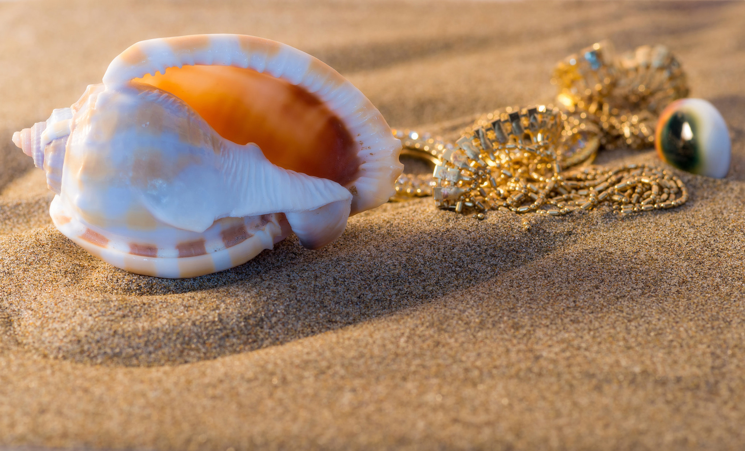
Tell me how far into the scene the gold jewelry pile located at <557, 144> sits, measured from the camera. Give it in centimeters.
About 16.4 cm.
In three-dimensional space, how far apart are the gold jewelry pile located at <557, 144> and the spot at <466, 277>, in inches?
About 2.1 in.
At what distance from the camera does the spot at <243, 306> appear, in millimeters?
About 117 mm.
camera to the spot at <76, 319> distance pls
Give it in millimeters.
About 114 mm.
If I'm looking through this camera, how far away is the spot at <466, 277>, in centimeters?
About 12.6 cm.
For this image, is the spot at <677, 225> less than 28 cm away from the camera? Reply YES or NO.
YES.
